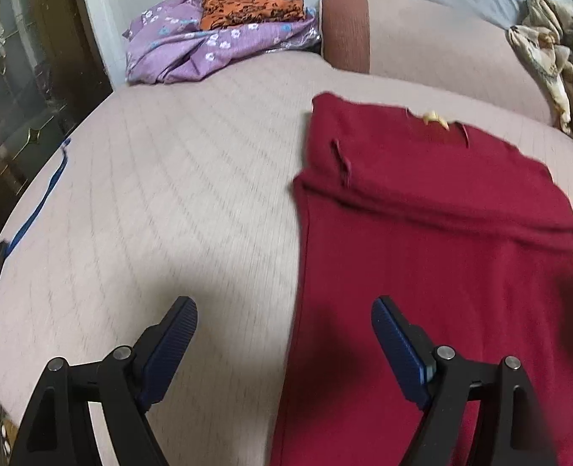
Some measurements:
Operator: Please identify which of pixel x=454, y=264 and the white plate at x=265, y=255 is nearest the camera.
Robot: I don't see a white plate.
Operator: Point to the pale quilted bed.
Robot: x=178, y=189
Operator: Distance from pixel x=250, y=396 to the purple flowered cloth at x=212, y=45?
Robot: 55.5 centimeters.
